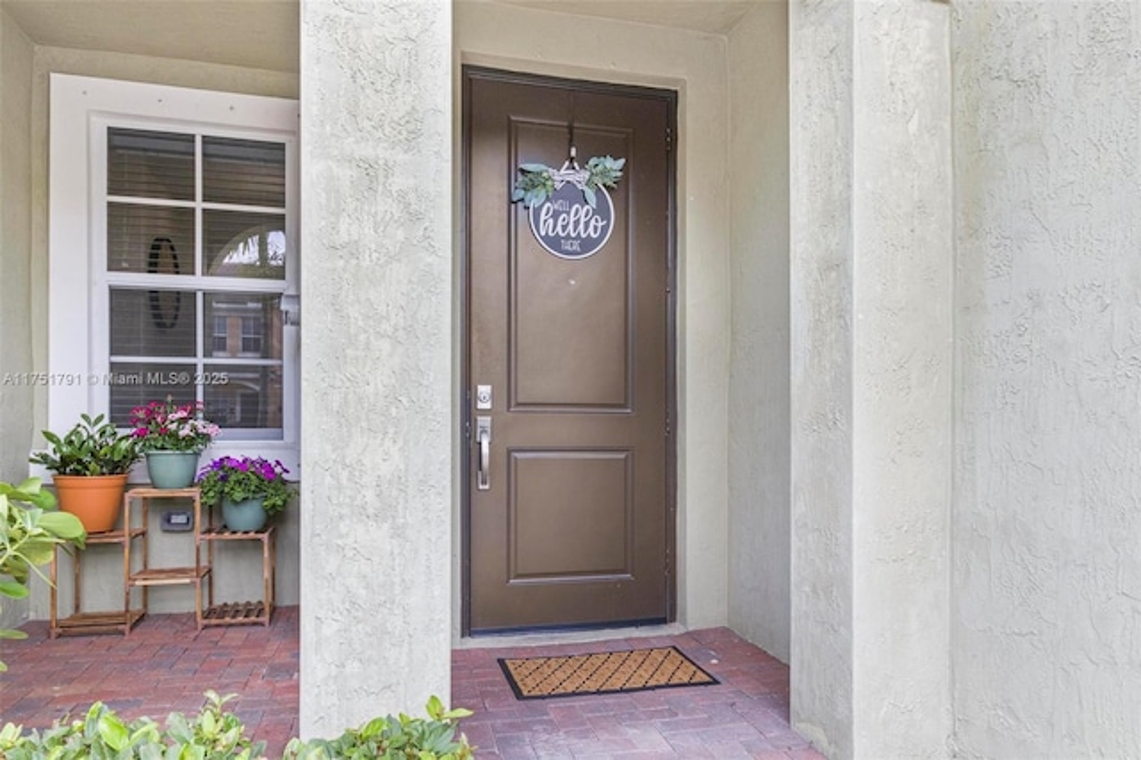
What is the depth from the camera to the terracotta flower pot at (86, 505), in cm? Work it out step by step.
Edges: (52, 479), (127, 479)
Physical size across the line of sight ≈ 34.2 cm
Size in pixels = 127 - 52 = 75 px
Focal length ≈ 700 px
Depth = focal length × physical size / size in pixels = 700 × 34.2 / 75 = 319.2 cm
